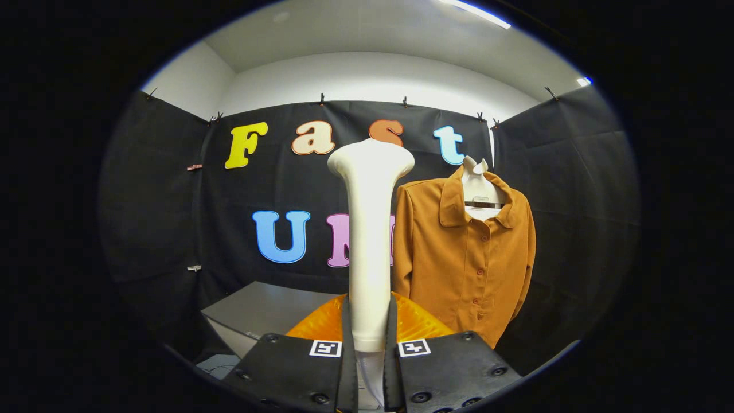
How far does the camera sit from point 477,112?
1.034 meters

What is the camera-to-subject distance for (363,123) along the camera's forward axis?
3.097 feet

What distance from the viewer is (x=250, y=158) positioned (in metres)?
0.861

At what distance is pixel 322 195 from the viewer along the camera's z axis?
935 millimetres

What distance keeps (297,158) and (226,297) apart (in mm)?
822

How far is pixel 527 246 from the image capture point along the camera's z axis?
39.1cm

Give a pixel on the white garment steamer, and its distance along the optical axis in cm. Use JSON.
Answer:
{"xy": [370, 240], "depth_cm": 12.8}

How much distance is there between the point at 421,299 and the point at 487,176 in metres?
0.398

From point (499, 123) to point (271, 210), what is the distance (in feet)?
5.367

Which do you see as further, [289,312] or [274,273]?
[274,273]

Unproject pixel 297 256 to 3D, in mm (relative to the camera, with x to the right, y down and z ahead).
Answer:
(-383, 253, 920)

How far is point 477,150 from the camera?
1.040m

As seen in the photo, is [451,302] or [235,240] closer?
[451,302]

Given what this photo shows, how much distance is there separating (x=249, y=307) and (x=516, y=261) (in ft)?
2.567

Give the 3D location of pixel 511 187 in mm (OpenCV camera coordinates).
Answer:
(877, -194, 918)

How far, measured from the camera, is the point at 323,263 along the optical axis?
3.085 feet

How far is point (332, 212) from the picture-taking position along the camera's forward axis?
0.945 metres

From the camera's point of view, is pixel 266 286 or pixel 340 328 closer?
pixel 340 328
